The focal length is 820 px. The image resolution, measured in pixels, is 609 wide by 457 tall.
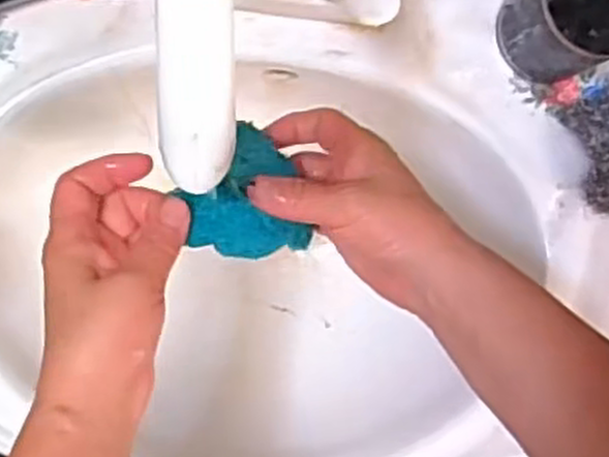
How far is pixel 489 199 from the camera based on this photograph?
0.572 meters

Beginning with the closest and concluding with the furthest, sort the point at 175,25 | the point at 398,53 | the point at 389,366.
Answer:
the point at 175,25
the point at 398,53
the point at 389,366

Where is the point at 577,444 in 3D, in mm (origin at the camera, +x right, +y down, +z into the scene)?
(121, 95, 351)

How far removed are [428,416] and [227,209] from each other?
10.09 inches

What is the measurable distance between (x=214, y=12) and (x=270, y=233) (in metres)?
0.202

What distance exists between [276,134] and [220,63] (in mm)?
209

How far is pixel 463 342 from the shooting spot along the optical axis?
0.393m

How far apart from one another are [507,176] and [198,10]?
36.2 cm

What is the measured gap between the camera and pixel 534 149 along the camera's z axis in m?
0.563

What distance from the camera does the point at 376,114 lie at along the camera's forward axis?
57.6 cm

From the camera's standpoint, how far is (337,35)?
0.550 m

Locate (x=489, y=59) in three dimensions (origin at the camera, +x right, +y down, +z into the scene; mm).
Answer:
(129, -116, 560)

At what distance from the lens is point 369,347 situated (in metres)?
0.635

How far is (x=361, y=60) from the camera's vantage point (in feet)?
1.823

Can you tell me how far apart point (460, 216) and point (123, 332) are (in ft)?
0.963

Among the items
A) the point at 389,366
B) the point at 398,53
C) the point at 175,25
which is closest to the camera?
the point at 175,25

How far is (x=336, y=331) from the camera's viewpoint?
64.8 cm

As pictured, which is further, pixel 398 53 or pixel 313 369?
pixel 313 369

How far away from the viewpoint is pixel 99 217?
419mm

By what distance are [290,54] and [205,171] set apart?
0.292 meters

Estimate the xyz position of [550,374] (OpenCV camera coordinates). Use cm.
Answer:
(11.2, 6.6, 36.2)

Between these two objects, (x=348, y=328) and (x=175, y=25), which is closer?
(x=175, y=25)
